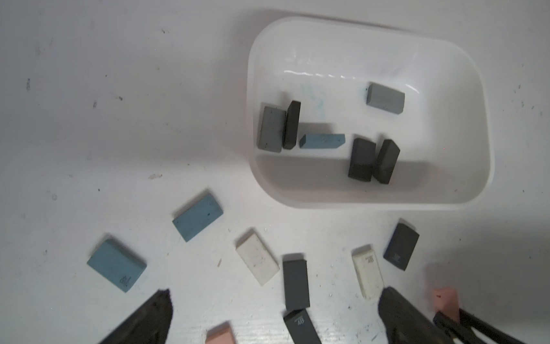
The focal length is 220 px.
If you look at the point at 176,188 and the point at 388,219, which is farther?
the point at 388,219

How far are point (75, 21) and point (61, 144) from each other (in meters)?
0.126

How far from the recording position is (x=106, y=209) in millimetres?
213

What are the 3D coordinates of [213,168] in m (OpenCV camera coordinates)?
(-0.066, -0.004, 0.234)

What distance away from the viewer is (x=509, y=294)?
27.2 cm

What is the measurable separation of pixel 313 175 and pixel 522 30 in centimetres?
39.6

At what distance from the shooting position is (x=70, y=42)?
227mm

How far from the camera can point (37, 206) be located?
20.3 centimetres

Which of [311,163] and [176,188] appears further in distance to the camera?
[311,163]

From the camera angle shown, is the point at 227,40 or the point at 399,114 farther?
the point at 399,114

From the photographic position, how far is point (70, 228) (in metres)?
0.206

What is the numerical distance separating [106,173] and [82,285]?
10.0 cm

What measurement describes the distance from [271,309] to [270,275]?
0.117 feet

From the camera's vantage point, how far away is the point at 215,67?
0.249 m

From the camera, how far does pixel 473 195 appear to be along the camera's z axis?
21.0 centimetres

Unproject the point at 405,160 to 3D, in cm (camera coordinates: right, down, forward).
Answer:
(16.1, -1.4, 27.2)

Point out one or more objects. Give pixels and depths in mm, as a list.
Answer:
- storage box (333, 190): 251 mm

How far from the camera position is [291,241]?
0.237 metres
